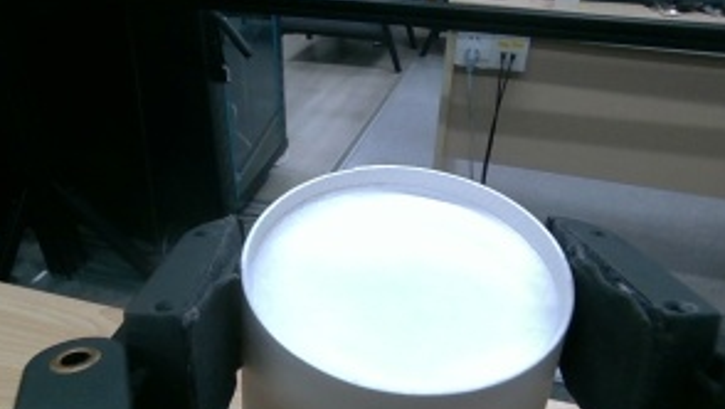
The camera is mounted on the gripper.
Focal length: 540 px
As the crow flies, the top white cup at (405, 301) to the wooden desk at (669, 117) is 142.8 cm.
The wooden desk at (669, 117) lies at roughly 129.4 cm from the camera.
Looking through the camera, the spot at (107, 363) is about 6.4 cm away.
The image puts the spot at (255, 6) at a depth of 100.3 cm.
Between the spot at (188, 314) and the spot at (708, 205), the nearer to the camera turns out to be the spot at (188, 314).
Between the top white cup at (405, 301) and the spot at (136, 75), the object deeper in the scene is the spot at (136, 75).
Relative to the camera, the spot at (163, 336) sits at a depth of 6.7 cm.
